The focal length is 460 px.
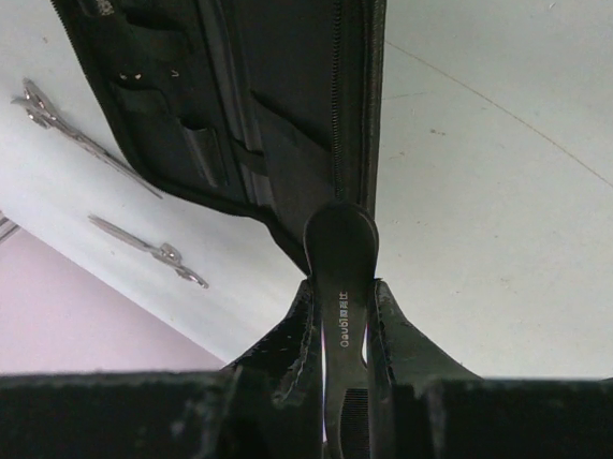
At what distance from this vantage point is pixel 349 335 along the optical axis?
0.423 feet

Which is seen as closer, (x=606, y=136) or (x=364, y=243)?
(x=364, y=243)

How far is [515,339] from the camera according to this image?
0.991 feet

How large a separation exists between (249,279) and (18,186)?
0.384m

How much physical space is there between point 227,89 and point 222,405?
248 mm

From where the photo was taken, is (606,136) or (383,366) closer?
(383,366)

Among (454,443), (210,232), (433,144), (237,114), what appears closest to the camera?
(454,443)

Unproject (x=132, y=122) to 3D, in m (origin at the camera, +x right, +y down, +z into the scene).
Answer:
(-0.117, -0.072, 0.327)

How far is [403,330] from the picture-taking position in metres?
0.098

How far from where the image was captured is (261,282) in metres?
0.458

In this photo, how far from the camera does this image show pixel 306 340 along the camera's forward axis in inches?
3.73

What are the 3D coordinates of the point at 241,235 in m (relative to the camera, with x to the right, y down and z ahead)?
(-0.055, 0.005, 0.407)

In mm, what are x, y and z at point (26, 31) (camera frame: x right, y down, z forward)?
(-201, -143, 355)

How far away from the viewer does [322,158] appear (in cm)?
24.4

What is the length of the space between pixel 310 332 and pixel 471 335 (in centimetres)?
26.5

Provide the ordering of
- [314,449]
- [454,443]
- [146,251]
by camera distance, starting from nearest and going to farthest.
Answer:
[454,443], [314,449], [146,251]

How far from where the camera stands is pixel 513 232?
236mm

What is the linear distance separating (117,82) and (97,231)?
0.359 metres

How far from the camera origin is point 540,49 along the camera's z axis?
0.166 metres

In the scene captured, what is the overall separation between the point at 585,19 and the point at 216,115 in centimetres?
20.0

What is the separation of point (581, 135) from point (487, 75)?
0.150 ft

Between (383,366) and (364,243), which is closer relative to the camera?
(383,366)

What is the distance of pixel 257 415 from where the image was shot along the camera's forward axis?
4.5cm
